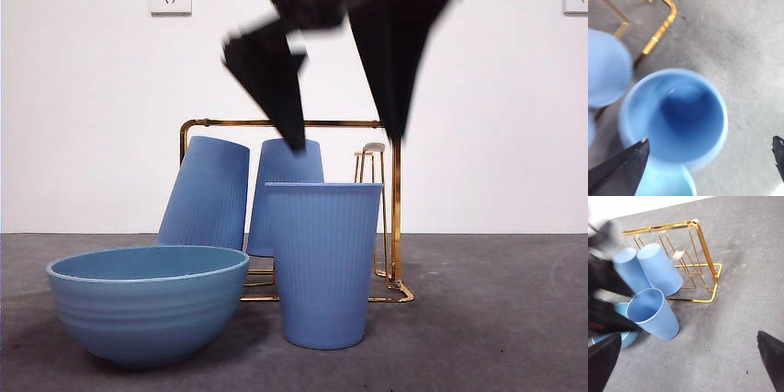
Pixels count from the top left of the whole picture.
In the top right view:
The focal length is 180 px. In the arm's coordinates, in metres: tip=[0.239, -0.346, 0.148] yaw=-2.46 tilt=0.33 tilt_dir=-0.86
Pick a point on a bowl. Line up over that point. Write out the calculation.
Bowl: pixel (665, 184)
Going straight down, the gripper lands at: (713, 116)
Error right in the image ≈ -0.066 m
Error up in the image ≈ -0.094 m
Image right, in the arm's axes = (cos(yaw), sin(yaw)) = (cos(-2.46), sin(-2.46)) = (-0.777, -0.630)
Image up, in the arm's axes = (-sin(yaw), cos(yaw)) = (0.630, -0.777)
Move = error right × image right + error up × image up = -0.066 × (-0.777, -0.630) + (-0.094) × (0.630, -0.777) = (-0.008, 0.115) m
Target = tip + move = (0.239, -0.346) + (-0.008, 0.115) = (0.231, -0.231) m
Distance to move = √((-0.008)² + 0.115²) = 0.115 m
Already lined up (within 0.02 m)? 0.115 ≥ 0.02, so no
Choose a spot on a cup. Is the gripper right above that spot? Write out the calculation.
Cup: pixel (673, 110)
Going straight down, the gripper lands at: (713, 116)
Error right in the image ≈ -0.053 m
Error up in the image ≈ 0.009 m
Image right, in the arm's axes = (cos(yaw), sin(yaw)) = (cos(-2.46), sin(-2.46)) = (-0.777, -0.630)
Image up, in the arm's axes = (-sin(yaw), cos(yaw)) = (0.630, -0.777)
Move = error right × image right + error up × image up = -0.053 × (-0.777, -0.630) + 0.009 × (0.630, -0.777) = (0.047, 0.026) m
Target = tip + move = (0.239, -0.346) + (0.047, 0.026) = (0.286, -0.320) m
Distance to move = √(0.047² + 0.026²) = 0.054 m
Lined up (within 0.02 m)? 0.054 ≥ 0.02, so no
